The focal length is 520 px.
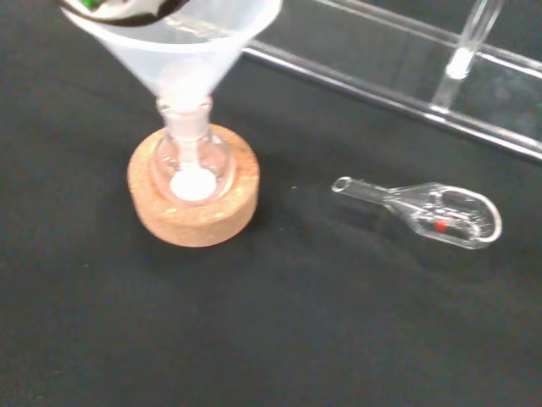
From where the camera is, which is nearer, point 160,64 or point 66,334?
point 160,64

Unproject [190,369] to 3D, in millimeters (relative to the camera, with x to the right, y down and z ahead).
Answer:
(-45, 90, 283)

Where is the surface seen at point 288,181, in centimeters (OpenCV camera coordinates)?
(1.0, -1.6, 35.6)

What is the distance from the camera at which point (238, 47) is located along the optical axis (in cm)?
21.4

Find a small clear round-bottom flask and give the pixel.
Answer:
(192, 162)

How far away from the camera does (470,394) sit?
290mm

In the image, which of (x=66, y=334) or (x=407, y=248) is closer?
(x=66, y=334)

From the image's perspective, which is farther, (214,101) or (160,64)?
(214,101)

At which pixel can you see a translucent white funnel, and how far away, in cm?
[182, 51], 20.0 cm

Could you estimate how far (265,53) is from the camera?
0.421 m

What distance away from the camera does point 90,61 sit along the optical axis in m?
0.399

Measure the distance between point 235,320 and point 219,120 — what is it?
15.3cm

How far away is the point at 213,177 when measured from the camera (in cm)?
31.6

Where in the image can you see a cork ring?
(193, 204)

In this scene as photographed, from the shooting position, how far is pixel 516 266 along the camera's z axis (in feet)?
1.104

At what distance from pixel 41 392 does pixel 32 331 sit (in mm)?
34

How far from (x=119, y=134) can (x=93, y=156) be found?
0.98 inches

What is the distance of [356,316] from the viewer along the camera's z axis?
0.308m

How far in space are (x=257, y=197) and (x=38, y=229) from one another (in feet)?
0.451

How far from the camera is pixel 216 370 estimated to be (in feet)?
0.931
